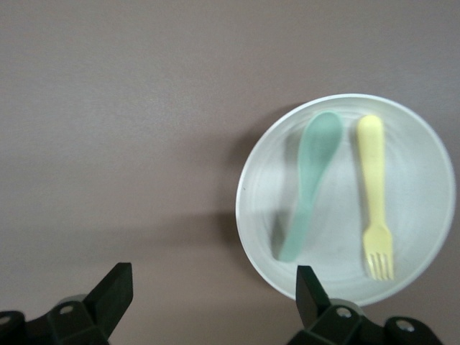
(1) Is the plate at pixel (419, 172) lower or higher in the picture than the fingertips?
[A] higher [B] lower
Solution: A
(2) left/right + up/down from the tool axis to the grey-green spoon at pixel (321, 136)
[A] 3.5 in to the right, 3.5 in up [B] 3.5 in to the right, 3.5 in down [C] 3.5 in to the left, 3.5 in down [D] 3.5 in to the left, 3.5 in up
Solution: A
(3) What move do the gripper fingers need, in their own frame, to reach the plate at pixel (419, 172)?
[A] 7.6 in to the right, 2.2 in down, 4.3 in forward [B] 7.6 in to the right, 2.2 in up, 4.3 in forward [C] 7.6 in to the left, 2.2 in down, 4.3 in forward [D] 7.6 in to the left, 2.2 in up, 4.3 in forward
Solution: B
